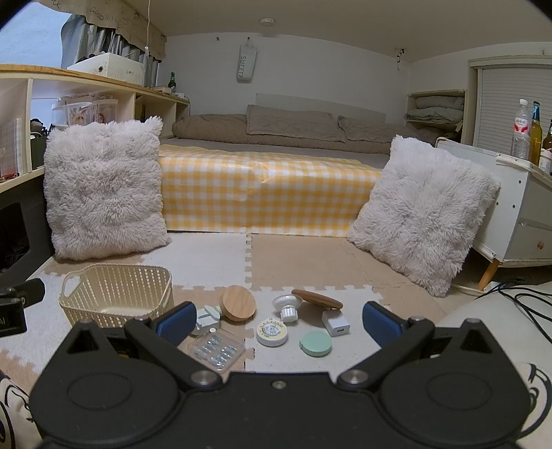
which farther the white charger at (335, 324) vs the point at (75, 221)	The point at (75, 221)
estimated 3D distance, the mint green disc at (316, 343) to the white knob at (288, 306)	3.4 inches
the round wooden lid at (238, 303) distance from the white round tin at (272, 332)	3.4 inches
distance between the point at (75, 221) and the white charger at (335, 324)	26.1 inches
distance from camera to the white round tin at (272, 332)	16.0 inches
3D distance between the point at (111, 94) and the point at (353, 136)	64.3 inches
